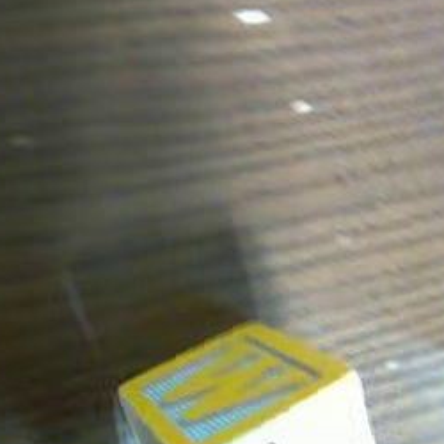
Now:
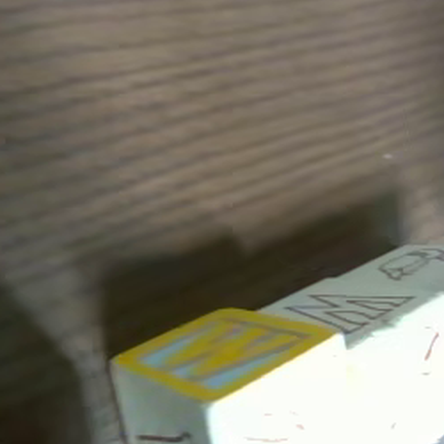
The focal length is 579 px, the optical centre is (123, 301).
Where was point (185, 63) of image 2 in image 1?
out of view
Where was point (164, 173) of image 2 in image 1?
out of view
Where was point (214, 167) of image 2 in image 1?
out of view
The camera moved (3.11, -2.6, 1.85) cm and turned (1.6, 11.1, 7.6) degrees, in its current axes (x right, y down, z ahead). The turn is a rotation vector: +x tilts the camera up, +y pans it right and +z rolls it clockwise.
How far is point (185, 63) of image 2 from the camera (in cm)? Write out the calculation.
Same point in image 1: out of view, so can't triangulate
Depth ≈ 10.7 cm
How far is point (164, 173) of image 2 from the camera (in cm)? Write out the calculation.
Same point in image 1: out of view, so can't triangulate
Depth ≈ 10.8 cm
